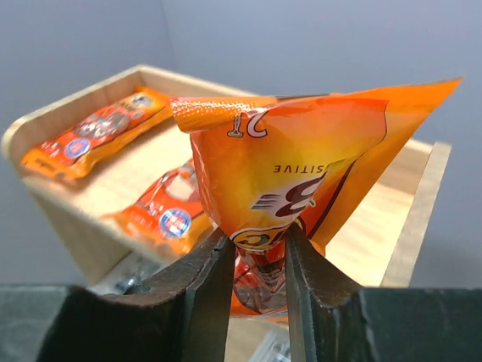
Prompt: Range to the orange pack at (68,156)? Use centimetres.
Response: Somewhere near 34.4 centimetres.

